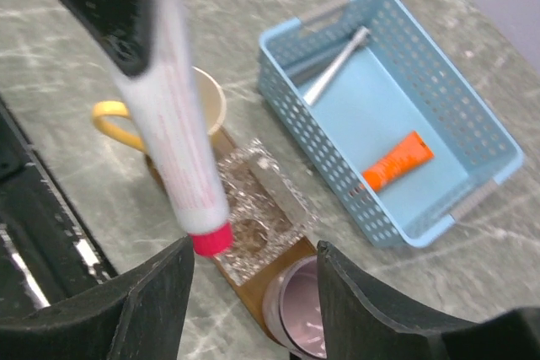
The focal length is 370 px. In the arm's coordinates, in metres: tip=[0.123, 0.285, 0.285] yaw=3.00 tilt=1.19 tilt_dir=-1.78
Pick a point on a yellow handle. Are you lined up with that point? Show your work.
Yellow handle: at (107, 109)
Going straight down, the gripper lands at: (223, 292)
Gap right in the picture: about -0.111 m
Gap up in the picture: about 0.144 m
Picture right, in the arm's axes = (cos(yaw), sin(yaw)) = (cos(3.00), sin(3.00)) = (-0.990, 0.141)
Picture up, in the arm's axes = (-sin(yaw), cos(yaw)) = (-0.141, -0.990)
Move = gap right * picture right + gap up * picture up = -0.111 * (-0.990, 0.141) + 0.144 * (-0.141, -0.990) = (0.090, -0.158) m
New position = tip + move = (0.123, 0.285) + (0.090, -0.158) = (0.213, 0.127) m
Distance to move = sqrt(0.090^2 + (-0.158)^2) = 0.182 m
Lined up (within 0.02 m)? 0.182 >= 0.02, so no
